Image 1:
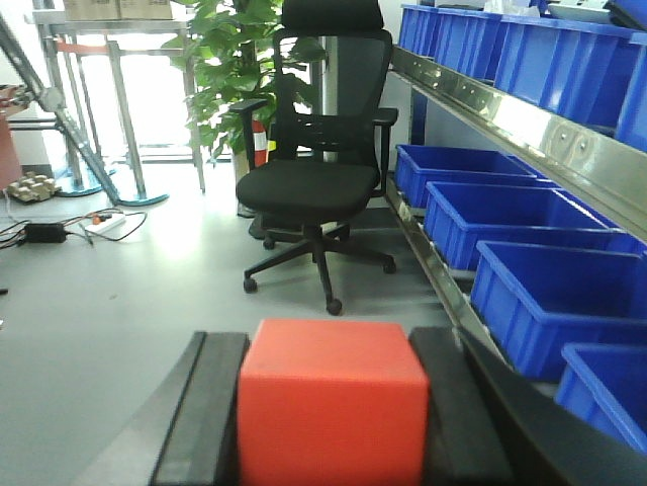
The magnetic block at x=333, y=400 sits 83 millimetres from the camera.
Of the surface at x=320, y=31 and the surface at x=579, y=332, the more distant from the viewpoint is the surface at x=320, y=31.
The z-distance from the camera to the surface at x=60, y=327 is 1786 millimetres.
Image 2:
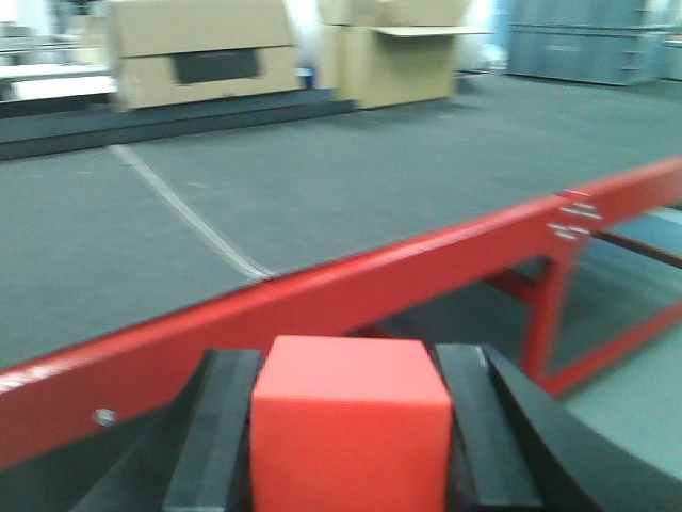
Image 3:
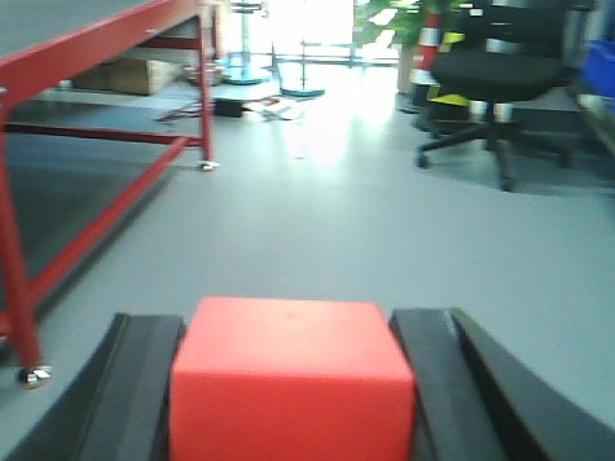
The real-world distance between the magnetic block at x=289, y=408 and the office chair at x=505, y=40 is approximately 2965 millimetres.
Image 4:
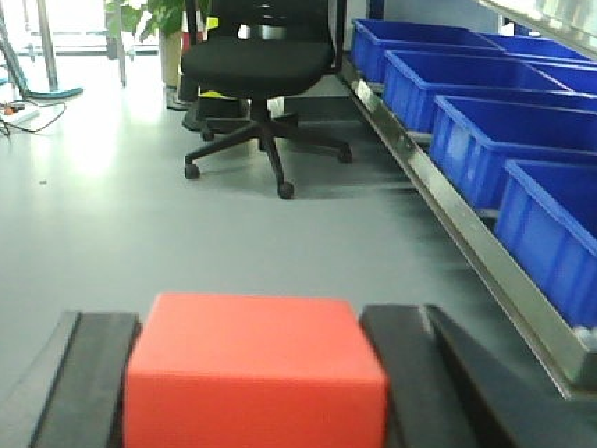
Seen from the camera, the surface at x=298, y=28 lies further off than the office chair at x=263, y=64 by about 347 millimetres.
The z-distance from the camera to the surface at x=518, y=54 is 2411 millimetres.
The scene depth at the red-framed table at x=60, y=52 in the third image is 1403 millimetres.
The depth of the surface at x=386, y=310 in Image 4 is 105 millimetres.
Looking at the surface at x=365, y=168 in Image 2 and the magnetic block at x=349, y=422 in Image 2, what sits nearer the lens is the magnetic block at x=349, y=422 in Image 2.
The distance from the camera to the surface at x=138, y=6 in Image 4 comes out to 3274 millimetres.
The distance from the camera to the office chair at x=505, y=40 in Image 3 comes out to 2792 millimetres.
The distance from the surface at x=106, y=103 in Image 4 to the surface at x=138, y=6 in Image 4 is 528 millimetres.
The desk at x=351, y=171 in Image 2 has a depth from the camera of 1099 millimetres.
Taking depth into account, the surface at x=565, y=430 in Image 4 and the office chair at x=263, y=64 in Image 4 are 2208 millimetres apart.
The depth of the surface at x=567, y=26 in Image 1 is 821 millimetres.
